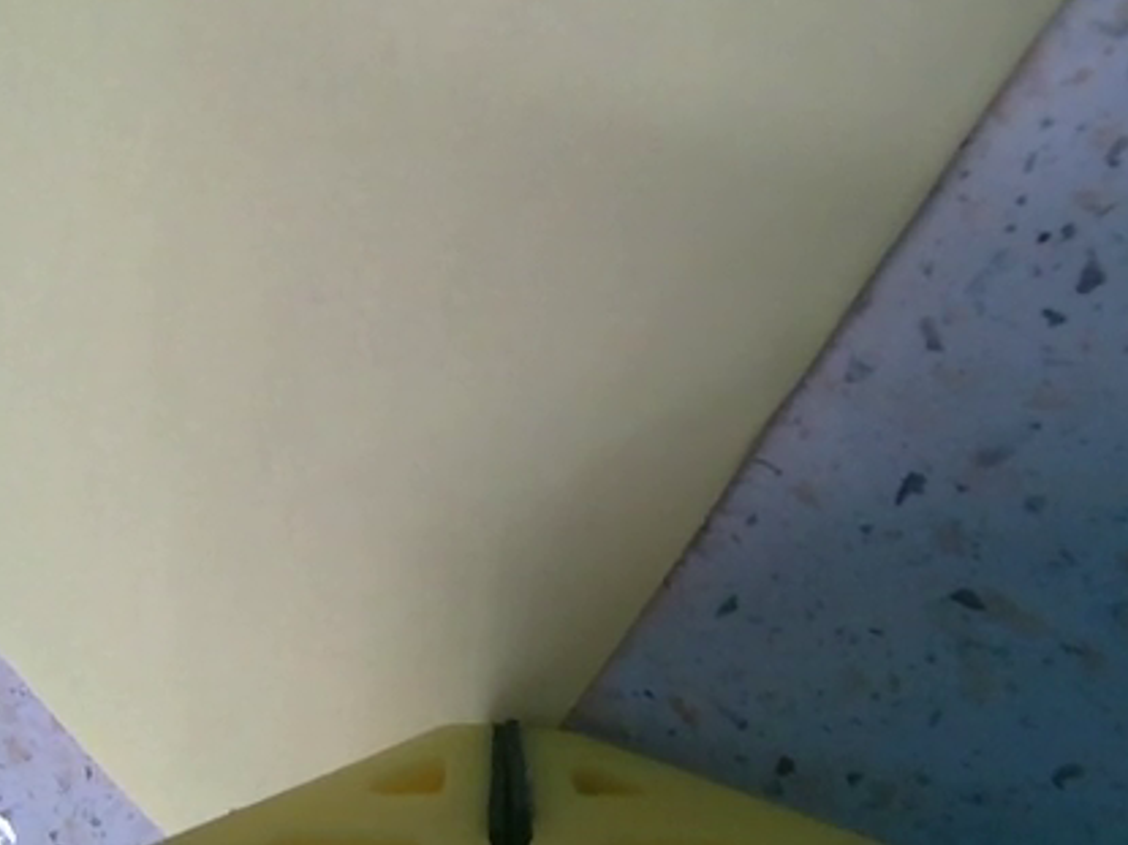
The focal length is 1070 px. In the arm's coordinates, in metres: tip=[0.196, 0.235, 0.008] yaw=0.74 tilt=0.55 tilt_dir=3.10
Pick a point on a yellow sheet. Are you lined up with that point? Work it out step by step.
Yellow sheet: pixel (419, 120)
Where the gripper would land: (517, 770)
Gap right in the picture ≈ -0.008 m
Gap up in the picture ≈ 0.057 m
Picture right, in the arm's axes = (cos(yaw), sin(yaw)) = (cos(0.74), sin(0.74)) = (0.738, 0.674)
Picture up, in the arm's axes = (-sin(yaw), cos(yaw)) = (-0.674, 0.738)
Move = gap right * picture right + gap up * picture up = -0.008 * (0.738, 0.674) + 0.057 * (-0.674, 0.738) = (-0.044, 0.037) m
New position = tip + move = (0.196, 0.235) + (-0.044, 0.037) = (0.152, 0.272) m
Distance to move = sqrt((-0.044)^2 + 0.037^2) = 0.057 m
Lined up (within 0.02 m)? 0.057 >= 0.02, so no
